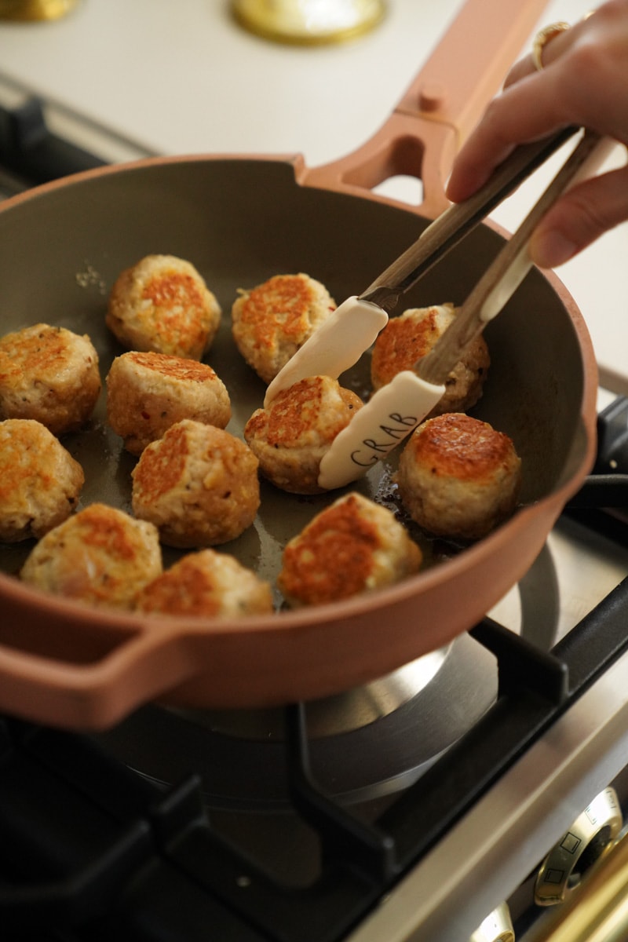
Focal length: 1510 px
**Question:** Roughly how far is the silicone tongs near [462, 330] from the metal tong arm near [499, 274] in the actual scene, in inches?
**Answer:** 1.0 inches

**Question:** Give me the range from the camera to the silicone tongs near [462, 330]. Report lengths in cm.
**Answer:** 57.7 centimetres

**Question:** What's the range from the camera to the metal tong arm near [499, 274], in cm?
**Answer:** 57.3 centimetres

